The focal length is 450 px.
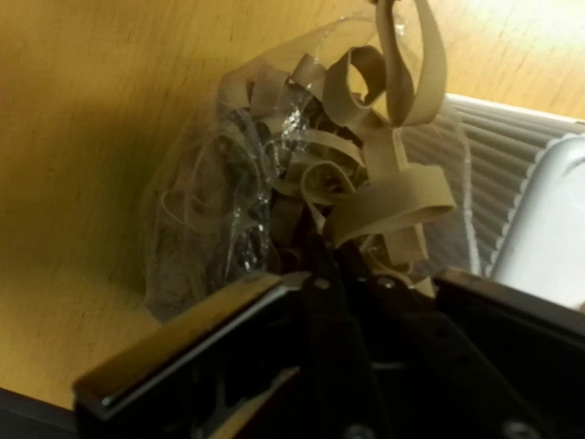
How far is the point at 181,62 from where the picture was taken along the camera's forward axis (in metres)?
0.313

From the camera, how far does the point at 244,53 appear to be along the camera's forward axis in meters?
0.312

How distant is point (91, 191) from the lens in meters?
0.338

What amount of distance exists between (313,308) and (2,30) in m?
0.327

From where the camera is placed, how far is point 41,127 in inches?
12.72

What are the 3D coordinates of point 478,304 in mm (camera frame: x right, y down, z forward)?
(48, 22, 120)

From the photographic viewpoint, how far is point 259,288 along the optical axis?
0.122m

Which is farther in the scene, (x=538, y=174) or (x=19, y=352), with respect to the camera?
(x=19, y=352)

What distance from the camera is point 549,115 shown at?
0.318 metres

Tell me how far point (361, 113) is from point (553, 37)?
0.215m

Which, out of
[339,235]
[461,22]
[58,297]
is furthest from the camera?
[58,297]

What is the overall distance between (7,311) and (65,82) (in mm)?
203

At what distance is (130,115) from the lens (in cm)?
32.3

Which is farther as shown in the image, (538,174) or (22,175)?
(22,175)

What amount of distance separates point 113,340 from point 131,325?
0.023 m

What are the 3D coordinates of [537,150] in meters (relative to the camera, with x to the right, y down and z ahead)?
(0.092, -0.026, 0.178)

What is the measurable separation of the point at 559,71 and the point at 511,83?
3.1cm

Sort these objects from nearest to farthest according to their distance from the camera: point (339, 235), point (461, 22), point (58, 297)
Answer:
point (339, 235) < point (461, 22) < point (58, 297)

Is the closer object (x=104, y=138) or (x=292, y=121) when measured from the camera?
(x=292, y=121)

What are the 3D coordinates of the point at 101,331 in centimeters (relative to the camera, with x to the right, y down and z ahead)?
(-16.5, 9.7, 37.4)

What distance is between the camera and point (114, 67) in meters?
0.313

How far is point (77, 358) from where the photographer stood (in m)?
0.380

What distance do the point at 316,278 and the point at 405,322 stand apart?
3.2 cm
